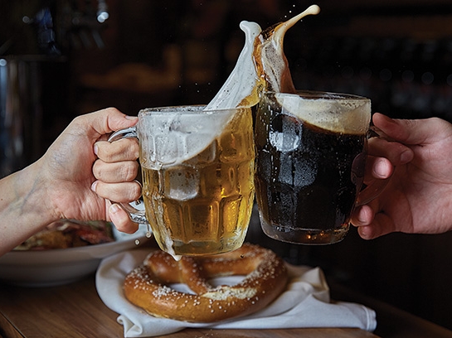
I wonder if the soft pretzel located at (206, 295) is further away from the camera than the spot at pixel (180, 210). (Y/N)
Y
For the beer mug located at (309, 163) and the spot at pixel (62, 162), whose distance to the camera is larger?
The spot at pixel (62, 162)
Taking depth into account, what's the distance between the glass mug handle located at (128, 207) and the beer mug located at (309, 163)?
18.0 centimetres
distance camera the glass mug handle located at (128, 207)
87.4 centimetres
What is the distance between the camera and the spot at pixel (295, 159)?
79.0 centimetres
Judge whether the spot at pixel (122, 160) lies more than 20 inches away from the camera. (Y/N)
Y
